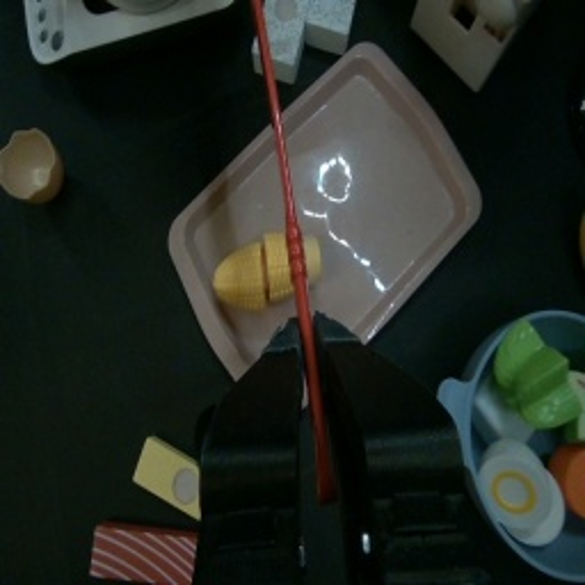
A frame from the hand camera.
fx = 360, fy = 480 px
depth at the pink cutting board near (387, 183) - 29.1 centimetres
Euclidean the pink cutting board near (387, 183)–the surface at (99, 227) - 23.6 centimetres
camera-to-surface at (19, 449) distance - 26.3 centimetres
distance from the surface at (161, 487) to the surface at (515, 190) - 32.4 centimetres
